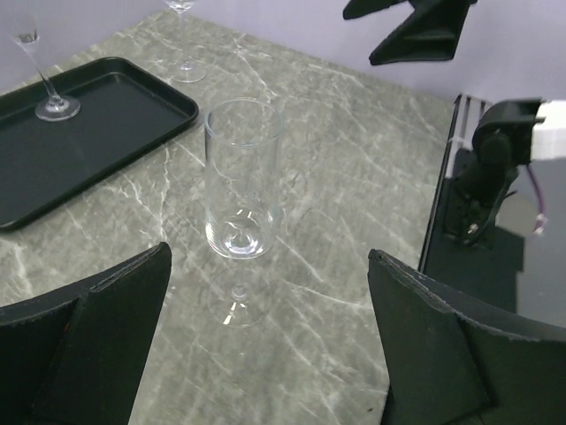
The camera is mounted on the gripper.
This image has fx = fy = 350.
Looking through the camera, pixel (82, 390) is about 9 centimeters away.
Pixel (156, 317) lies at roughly 14 centimeters from the camera.
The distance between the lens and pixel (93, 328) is 9 centimeters.
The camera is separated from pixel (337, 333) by 38 centimeters.
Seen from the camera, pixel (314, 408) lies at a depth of 33 centimeters.
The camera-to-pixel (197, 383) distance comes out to 34 centimeters.
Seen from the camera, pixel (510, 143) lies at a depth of 42 centimeters.
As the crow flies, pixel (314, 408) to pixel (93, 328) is 30 centimeters.
